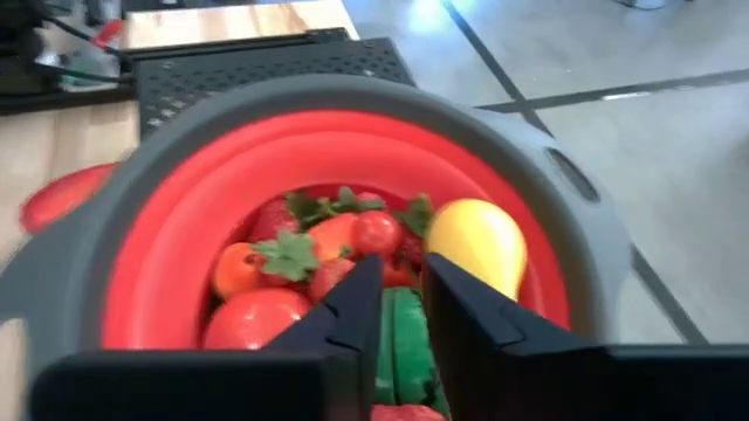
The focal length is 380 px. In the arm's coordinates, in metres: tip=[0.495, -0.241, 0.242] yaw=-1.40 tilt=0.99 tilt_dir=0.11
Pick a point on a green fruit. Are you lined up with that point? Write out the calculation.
Green fruit: at (405, 339)
Where the gripper would land if lowered vertically: (390, 326)
Error right in the picture ≈ 0.006 m
Error up in the picture ≈ -0.005 m
Picture right, in the arm's axes = (cos(yaw), sin(yaw)) = (cos(-1.40), sin(-1.40)) = (0.170, -0.985)
Picture up, in the arm's axes = (-sin(yaw), cos(yaw)) = (0.985, 0.170)
Move = error right × picture right + error up × picture up = 0.006 × (0.170, -0.985) + (-0.005) × (0.985, 0.170) = (-0.004, -0.007) m
Goal = tip + move = (0.495, -0.241) + (-0.004, -0.007) = (0.491, -0.248) m
Distance to move = √((-0.004)² + (-0.007)²) = 0.008 m
Lined up (within 0.02 m)? 0.008 < 0.02, so yes
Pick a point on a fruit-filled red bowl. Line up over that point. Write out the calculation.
Fruit-filled red bowl: at (176, 222)
Where the gripper would land if lowered vertically: (390, 326)
Error right in the picture ≈ -0.094 m
Error up in the picture ≈ 0.046 m
Picture right, in the arm's axes = (cos(yaw), sin(yaw)) = (cos(-1.40), sin(-1.40)) = (0.170, -0.985)
Picture up, in the arm's axes = (-sin(yaw), cos(yaw)) = (0.985, 0.170)
Move = error right × picture right + error up × picture up = -0.094 × (0.170, -0.985) + 0.046 × (0.985, 0.170) = (0.029, 0.100) m
Goal = tip + move = (0.495, -0.241) + (0.029, 0.100) = (0.524, -0.141) m
Distance to move = √(0.029² + 0.100²) = 0.104 m
Lined up to begin with (within 0.02 m)? 0.104 ≥ 0.02, so no
